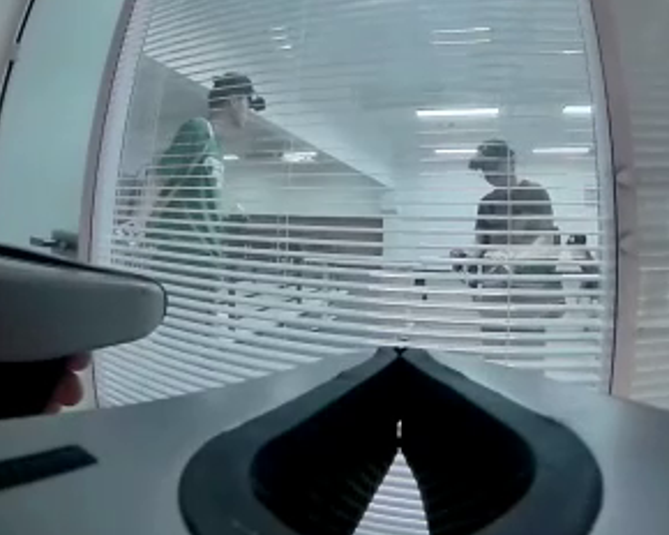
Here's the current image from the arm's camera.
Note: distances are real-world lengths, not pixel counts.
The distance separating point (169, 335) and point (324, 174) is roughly 0.426 m.
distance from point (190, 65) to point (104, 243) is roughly 0.420 m
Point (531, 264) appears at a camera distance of 0.422 m.
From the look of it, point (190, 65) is 0.602 m from the camera.
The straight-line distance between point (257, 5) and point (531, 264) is 0.654 m.
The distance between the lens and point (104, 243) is 0.721 m.
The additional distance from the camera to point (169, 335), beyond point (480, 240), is 0.217 m.
